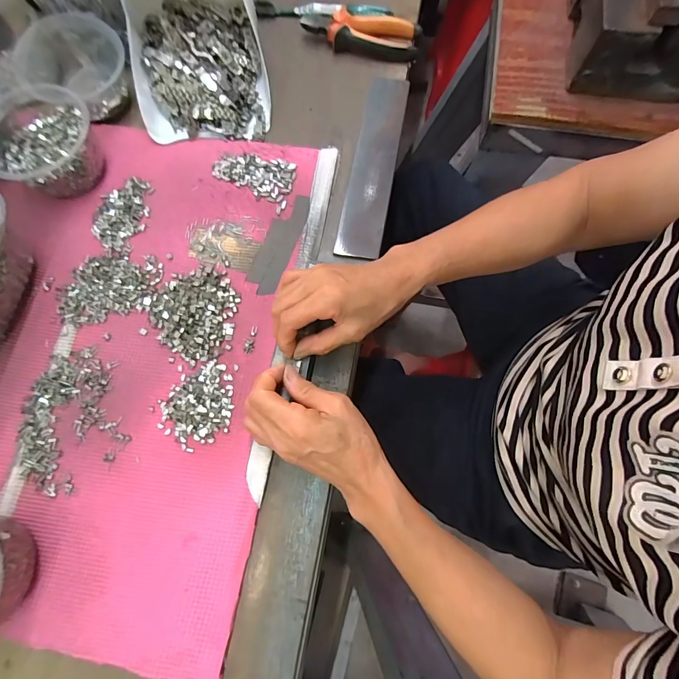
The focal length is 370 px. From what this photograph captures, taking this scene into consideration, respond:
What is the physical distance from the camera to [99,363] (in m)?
0.369

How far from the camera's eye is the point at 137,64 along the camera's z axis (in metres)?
0.433

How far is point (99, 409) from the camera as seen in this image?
356mm

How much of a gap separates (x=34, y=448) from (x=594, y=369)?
499 millimetres

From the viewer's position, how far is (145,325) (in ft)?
1.235

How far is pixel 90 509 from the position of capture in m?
0.334

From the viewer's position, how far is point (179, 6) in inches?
17.26

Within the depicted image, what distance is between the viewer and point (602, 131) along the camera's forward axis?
485mm

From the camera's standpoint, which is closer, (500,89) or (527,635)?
(527,635)

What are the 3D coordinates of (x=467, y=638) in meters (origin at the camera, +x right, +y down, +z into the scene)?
(0.095, 0.222, 0.273)

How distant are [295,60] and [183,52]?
0.142m

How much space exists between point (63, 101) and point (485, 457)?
63.8 centimetres

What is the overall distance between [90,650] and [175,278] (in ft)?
1.098

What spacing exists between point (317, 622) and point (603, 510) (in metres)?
0.984

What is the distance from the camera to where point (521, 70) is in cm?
50.7

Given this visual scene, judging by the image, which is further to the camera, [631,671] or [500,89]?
[500,89]

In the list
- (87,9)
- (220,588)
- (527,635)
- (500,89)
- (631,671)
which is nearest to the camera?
(631,671)

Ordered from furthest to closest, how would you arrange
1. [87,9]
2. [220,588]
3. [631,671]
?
[87,9] > [220,588] > [631,671]

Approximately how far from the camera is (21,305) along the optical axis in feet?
1.270

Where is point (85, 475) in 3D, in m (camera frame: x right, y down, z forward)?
(-0.236, 0.126, 0.342)

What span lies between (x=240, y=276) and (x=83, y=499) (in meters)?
0.255

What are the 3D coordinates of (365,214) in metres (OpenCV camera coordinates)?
(0.029, -0.140, 0.411)

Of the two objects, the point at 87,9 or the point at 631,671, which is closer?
the point at 631,671
